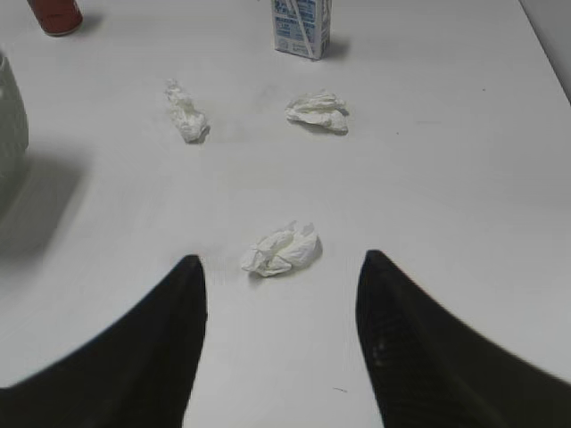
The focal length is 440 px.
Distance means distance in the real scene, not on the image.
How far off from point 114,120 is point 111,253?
180 millimetres

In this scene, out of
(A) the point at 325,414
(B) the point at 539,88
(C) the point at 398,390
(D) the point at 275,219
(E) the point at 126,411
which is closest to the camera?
(E) the point at 126,411

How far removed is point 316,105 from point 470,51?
0.218 m

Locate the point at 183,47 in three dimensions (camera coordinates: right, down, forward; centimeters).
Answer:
(-13.8, -20.0, 58.5)

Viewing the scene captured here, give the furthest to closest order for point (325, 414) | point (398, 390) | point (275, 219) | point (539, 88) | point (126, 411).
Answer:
point (539, 88) > point (275, 219) > point (325, 414) > point (398, 390) > point (126, 411)

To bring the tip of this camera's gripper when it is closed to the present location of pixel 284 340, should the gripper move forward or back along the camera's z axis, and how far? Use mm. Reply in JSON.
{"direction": "forward", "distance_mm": 218}

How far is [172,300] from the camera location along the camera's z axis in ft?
0.300

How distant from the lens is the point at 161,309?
89 millimetres

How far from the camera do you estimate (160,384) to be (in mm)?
80

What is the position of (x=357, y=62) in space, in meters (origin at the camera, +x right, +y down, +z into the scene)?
(0.086, -0.167, 0.542)

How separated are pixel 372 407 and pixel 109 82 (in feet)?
1.542

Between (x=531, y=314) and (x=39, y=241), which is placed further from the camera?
(x=39, y=241)

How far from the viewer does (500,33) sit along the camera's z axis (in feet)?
1.831

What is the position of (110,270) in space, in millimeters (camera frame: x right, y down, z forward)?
(-155, 64, 385)

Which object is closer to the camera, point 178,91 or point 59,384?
point 59,384

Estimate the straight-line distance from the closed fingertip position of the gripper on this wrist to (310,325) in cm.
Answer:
23.6

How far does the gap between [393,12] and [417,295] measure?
1.928ft

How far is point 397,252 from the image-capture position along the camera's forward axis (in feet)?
1.242

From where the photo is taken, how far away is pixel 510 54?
1.743 feet

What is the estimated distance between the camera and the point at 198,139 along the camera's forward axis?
47.8 centimetres

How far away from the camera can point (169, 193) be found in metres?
0.435

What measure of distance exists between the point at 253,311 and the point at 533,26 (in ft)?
1.721

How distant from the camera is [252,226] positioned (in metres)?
0.404

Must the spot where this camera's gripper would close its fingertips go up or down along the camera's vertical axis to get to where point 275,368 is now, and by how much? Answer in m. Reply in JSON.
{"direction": "down", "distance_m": 0.102}

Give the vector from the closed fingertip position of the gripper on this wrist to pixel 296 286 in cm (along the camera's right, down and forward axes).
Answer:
(0.9, 4.9, 24.4)

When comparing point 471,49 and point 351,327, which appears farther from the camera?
point 471,49

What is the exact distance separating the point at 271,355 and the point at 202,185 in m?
0.183
